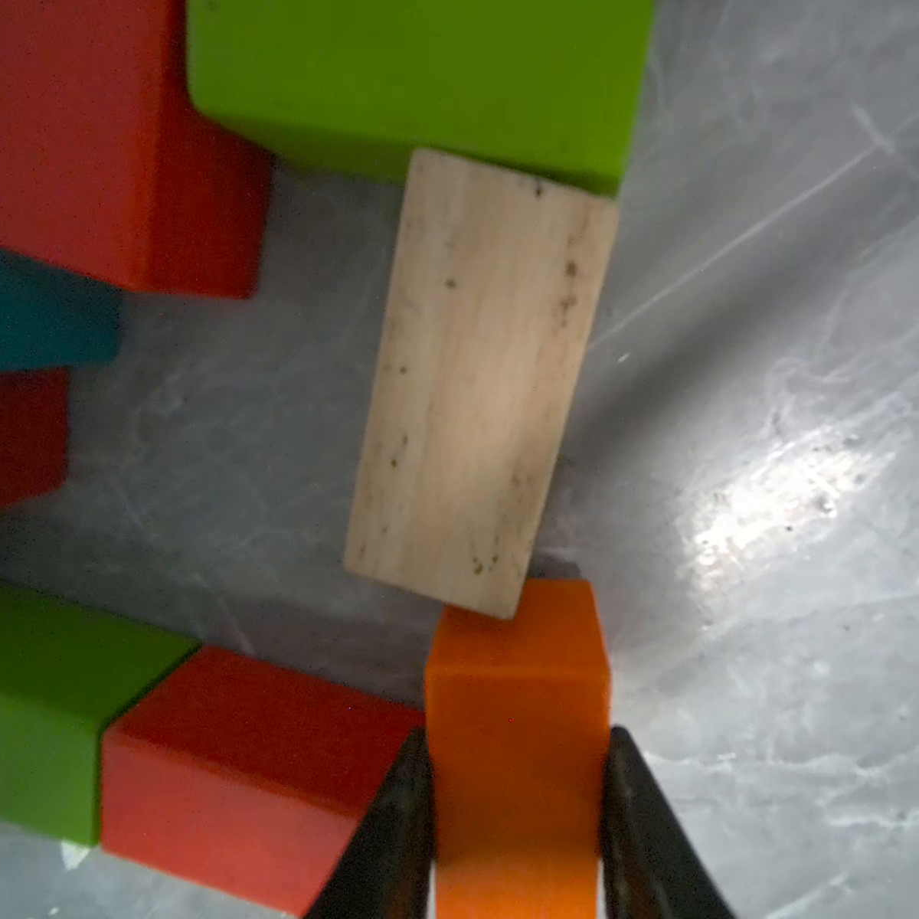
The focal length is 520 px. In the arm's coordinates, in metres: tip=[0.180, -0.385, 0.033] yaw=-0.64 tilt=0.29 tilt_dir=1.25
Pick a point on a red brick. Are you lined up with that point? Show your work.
Red brick: at (246, 764)
Where the gripper would land: (536, 750)
Error right in the image ≈ -0.056 m
Error up in the image ≈ -0.004 m
Image right, in the arm's axes = (cos(yaw), sin(yaw)) = (cos(-0.64), sin(-0.64)) = (0.802, -0.597)
Image up, in the arm's axes = (-sin(yaw), cos(yaw)) = (0.597, 0.802)
Move = error right × image right + error up × image up = -0.056 × (0.802, -0.597) + (-0.004) × (0.597, 0.802) = (-0.047, 0.030) m
Goal = tip + move = (0.180, -0.385) + (-0.047, 0.030) = (0.133, -0.355) m
Length of the move = √((-0.047)² + 0.030²) = 0.056 m
Lined up (within 0.02 m)? 0.056 ≥ 0.02, so no
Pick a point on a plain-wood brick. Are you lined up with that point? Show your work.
Plain-wood brick: at (481, 381)
Where the gripper would land: (536, 750)
Error right in the image ≈ -0.007 m
Error up in the image ≈ 0.065 m
Image right, in the arm's axes = (cos(yaw), sin(yaw)) = (cos(-0.64), sin(-0.64)) = (0.802, -0.597)
Image up, in the arm's axes = (-sin(yaw), cos(yaw)) = (0.597, 0.802)
Move = error right × image right + error up × image up = -0.007 × (0.802, -0.597) + 0.065 × (0.597, 0.802) = (0.033, 0.056) m
Goal = tip + move = (0.180, -0.385) + (0.033, 0.056) = (0.213, -0.329) m
Length of the move = √(0.033² + 0.056²) = 0.065 m
Lined up (within 0.02 m)? 0.065 ≥ 0.02, so no
